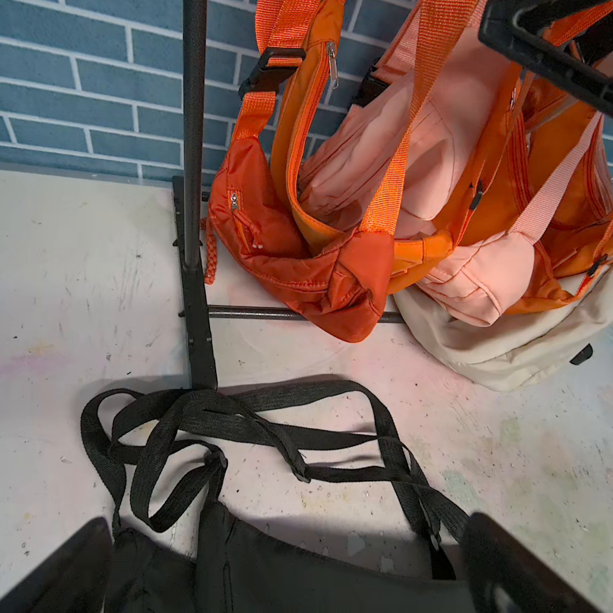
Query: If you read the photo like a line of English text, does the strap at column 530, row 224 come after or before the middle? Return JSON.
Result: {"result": "after"}
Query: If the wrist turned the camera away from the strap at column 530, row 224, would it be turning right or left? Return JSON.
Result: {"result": "left"}
